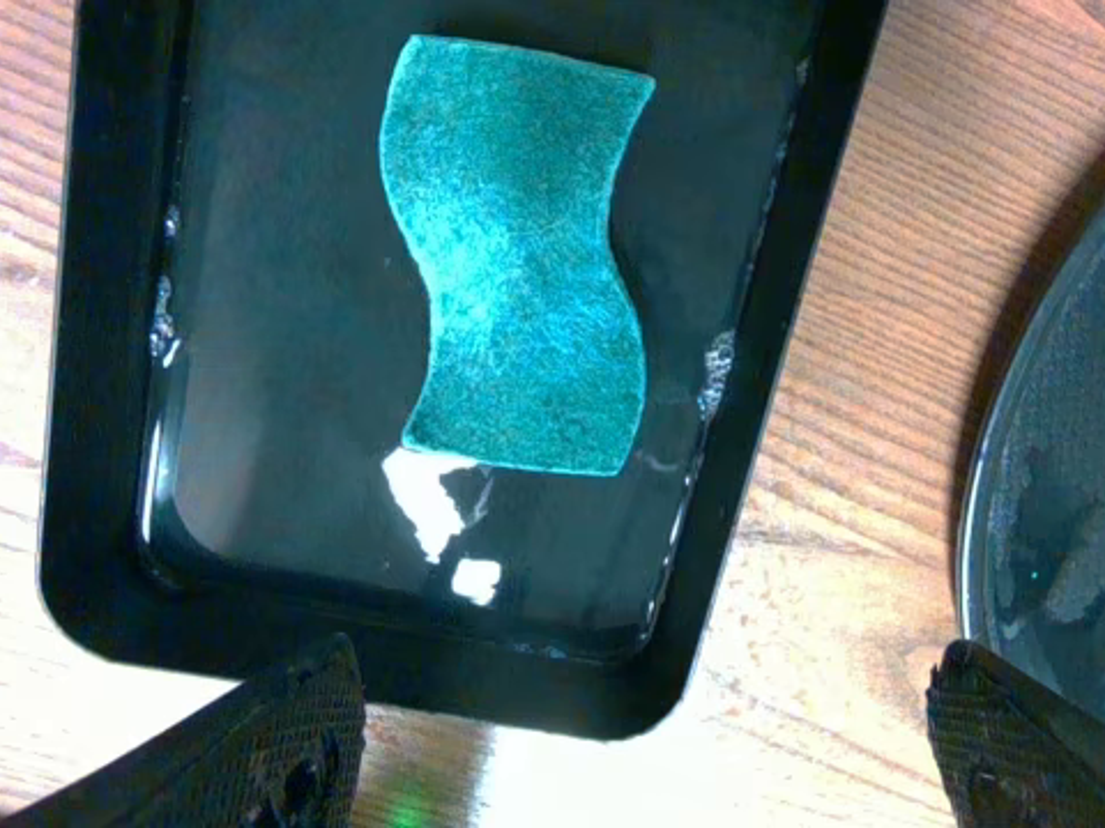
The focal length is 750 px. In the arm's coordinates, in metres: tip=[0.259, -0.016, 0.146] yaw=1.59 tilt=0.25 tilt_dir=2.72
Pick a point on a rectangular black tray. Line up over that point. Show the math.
Rectangular black tray: pixel (164, 601)
Spot straight below the gripper: (596, 425)
Gap right in the picture: about -0.137 m
Gap up in the picture: about -0.058 m
Picture right, in the arm's axes = (cos(yaw), sin(yaw)) = (cos(1.59), sin(1.59)) = (-0.019, 1.000)
Picture up, in the arm's axes = (-sin(yaw), cos(yaw)) = (-1.000, -0.019)
Move = gap right * picture right + gap up * picture up = -0.137 * (-0.019, 1.000) + (-0.058) * (-1.000, -0.019) = (0.061, -0.136) m
New position = tip + move = (0.259, -0.016) + (0.061, -0.136) = (0.320, -0.152) m
Distance to move = sqrt(0.061^2 + (-0.136)^2) = 0.149 m
Lined up to begin with (within 0.02 m)? 0.149 >= 0.02, so no
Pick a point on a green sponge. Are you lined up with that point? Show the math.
Green sponge: pixel (512, 118)
Spot straight below the gripper: (596, 425)
Gap right in the picture: about -0.023 m
Gap up in the picture: about 0.088 m
Picture right, in the arm's axes = (cos(yaw), sin(yaw)) = (cos(1.59), sin(1.59)) = (-0.019, 1.000)
Picture up, in the arm's axes = (-sin(yaw), cos(yaw)) = (-1.000, -0.019)
Move = gap right * picture right + gap up * picture up = -0.023 * (-0.019, 1.000) + 0.088 * (-1.000, -0.019) = (-0.088, -0.025) m
New position = tip + move = (0.259, -0.016) + (-0.088, -0.025) = (0.171, -0.041) m
Distance to move = sqrt((-0.088)^2 + (-0.025)^2) = 0.091 m
Lined up (within 0.02 m)? 0.091 >= 0.02, so no
